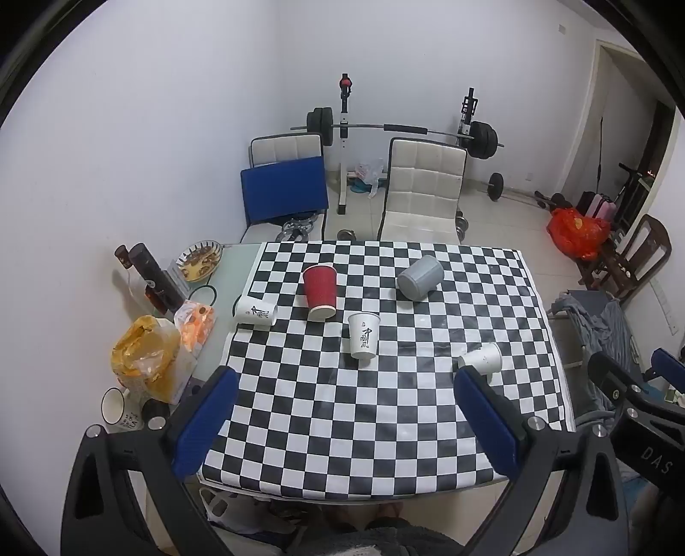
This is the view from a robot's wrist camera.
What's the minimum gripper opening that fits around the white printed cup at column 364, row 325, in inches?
It's about 2.5 in across.

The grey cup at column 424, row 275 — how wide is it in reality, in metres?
Maybe 0.082 m.

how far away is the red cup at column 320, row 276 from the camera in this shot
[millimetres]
It's 644 mm away.

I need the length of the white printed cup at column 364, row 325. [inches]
About 4.1 in, I think.

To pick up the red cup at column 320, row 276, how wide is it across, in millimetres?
75 mm

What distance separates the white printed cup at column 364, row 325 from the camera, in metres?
Maybe 0.573 m.

